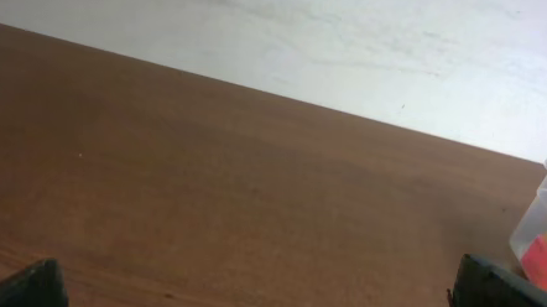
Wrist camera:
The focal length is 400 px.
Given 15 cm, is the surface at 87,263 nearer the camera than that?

no

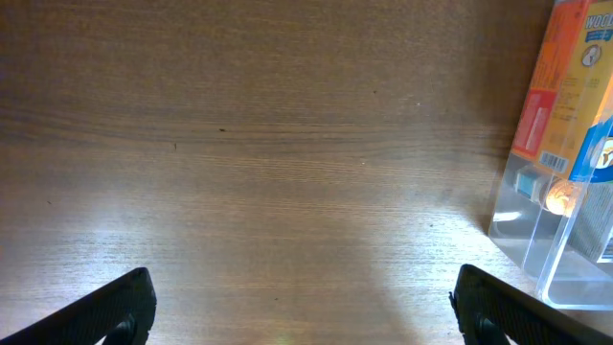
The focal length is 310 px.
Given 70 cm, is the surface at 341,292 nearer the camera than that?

yes

